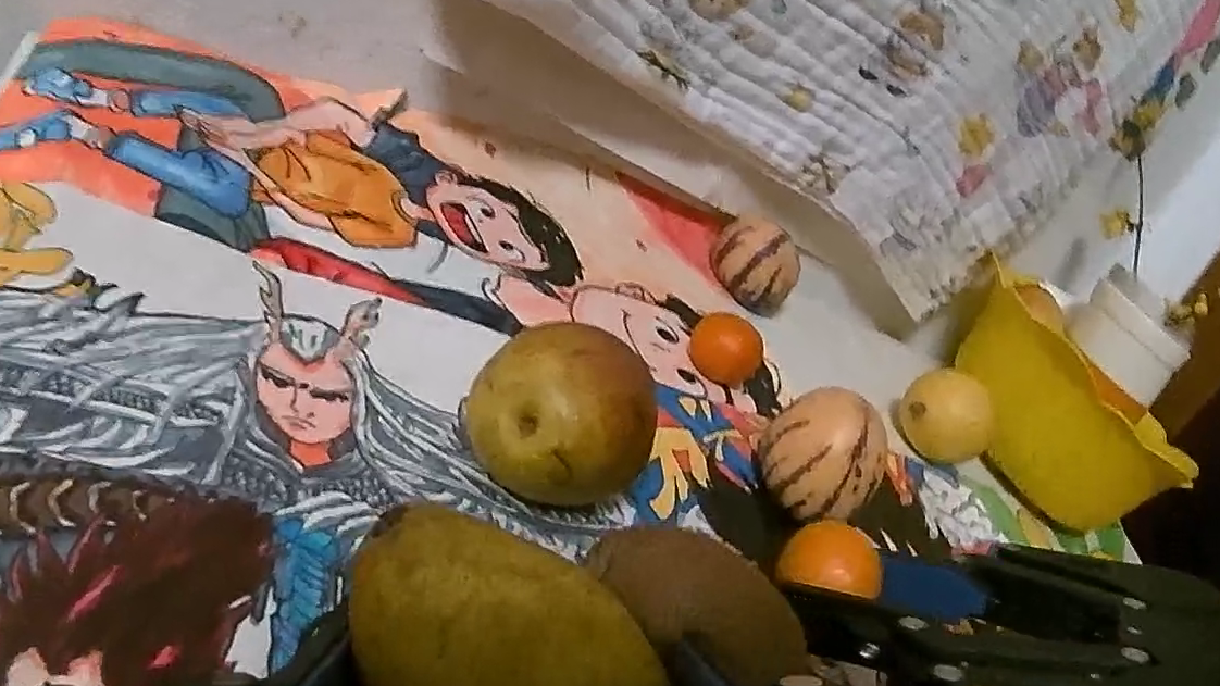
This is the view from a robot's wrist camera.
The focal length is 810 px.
Query: If you number the objects in this photo along a horizontal line so that the brown round fruit at (559, 414) gets a larger number than the yellow fruit at (945, 414), do you start counting from the left or right?
Result: right
Query: Which way, right or left, should the view swing so the shot moves off the brown round fruit at (559, 414) and onto the striped tan fruit at (824, 448)?
Result: right
Query: Suppose someone stood far beyond both objects, looking straight back toward the camera. Which would be farther from them, the yellow fruit at (945, 414) or the brown round fruit at (559, 414)?
Result: the brown round fruit
Query: With fake shallow focus locked on the nearest part of the scene, which of the yellow fruit at (945, 414) or the brown round fruit at (559, 414) would look crisper?
Result: the brown round fruit
